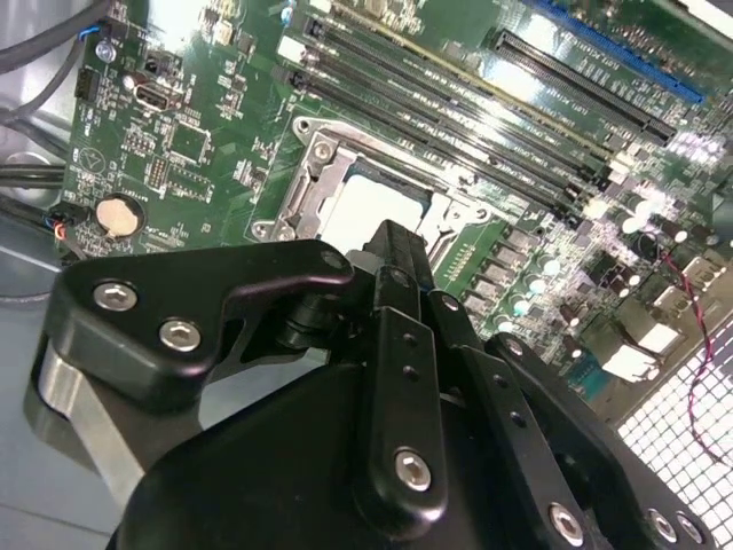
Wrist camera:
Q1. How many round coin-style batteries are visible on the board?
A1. One

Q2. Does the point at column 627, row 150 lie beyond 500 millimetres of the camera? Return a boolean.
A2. False

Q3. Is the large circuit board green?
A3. Yes, the board is green.

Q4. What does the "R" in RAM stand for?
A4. Random

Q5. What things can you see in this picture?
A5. Green motherboard, processor in its socket, memory slots, coin battery, cables, black robotic gripper

